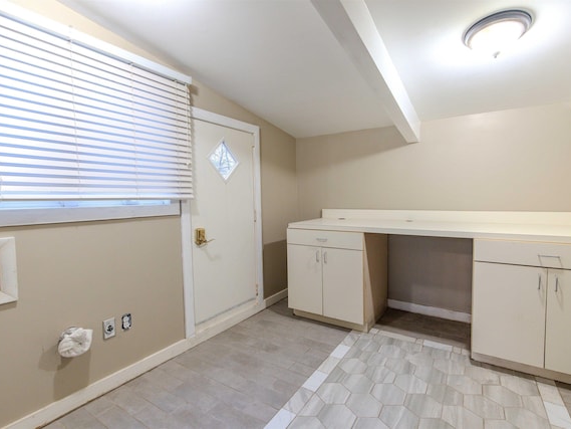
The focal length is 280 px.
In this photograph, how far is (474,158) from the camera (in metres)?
2.44

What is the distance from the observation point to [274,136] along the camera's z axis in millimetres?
3177

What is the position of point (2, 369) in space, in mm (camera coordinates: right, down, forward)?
(-1423, 778, 1471)

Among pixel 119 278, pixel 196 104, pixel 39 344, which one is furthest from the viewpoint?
pixel 196 104

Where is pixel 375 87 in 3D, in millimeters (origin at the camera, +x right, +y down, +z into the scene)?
(585, -816, 1789)

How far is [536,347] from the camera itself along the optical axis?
170 centimetres

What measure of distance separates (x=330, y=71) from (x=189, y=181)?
53.8 inches

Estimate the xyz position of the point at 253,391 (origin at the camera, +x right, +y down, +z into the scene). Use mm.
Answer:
(-199, 1111, 1775)

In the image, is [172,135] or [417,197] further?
[417,197]

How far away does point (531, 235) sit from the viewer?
169 centimetres

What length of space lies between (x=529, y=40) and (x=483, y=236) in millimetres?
1178

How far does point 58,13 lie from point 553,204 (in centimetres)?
359

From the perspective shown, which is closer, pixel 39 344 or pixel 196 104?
pixel 39 344

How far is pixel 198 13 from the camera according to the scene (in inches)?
64.4

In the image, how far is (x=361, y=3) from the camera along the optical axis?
53.4 inches

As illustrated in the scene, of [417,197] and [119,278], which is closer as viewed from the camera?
[119,278]

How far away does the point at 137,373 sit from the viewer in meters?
1.99

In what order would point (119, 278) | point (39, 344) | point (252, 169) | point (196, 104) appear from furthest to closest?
point (252, 169) > point (196, 104) > point (119, 278) > point (39, 344)

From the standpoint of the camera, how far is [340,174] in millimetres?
3208

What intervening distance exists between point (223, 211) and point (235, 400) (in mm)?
1487

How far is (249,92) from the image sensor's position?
97.4 inches

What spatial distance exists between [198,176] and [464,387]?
2.40 meters

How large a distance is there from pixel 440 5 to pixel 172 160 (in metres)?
1.90
